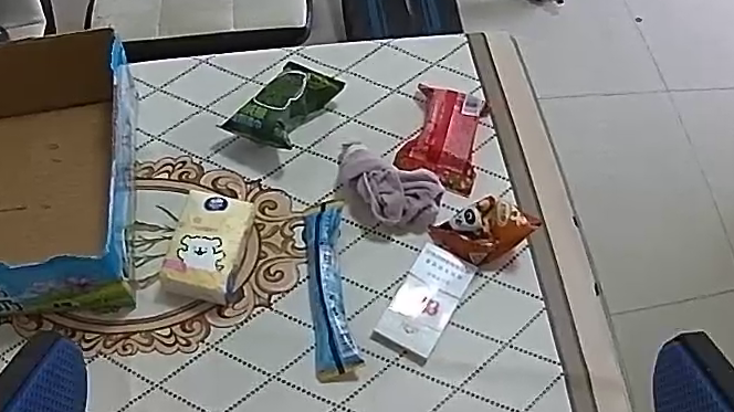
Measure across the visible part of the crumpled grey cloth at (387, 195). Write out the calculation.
Physical size: about 10.4 cm
Opposite edges: (336, 175), (438, 215)
Apparent size = sqrt((438 - 336)^2 + (215 - 175)^2) = 110 px
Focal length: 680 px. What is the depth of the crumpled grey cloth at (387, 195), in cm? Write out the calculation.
Distance from the camera = focal length * physical size / apparent size = 680 * 10.4 / 110 = 64.3 cm
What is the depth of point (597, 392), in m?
0.56
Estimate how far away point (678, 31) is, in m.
1.86
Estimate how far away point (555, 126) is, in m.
1.63
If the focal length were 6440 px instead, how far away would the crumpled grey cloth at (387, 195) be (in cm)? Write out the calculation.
Distance from the camera = focal length * physical size / apparent size = 6440 * 10.4 / 110 = 608.9 cm
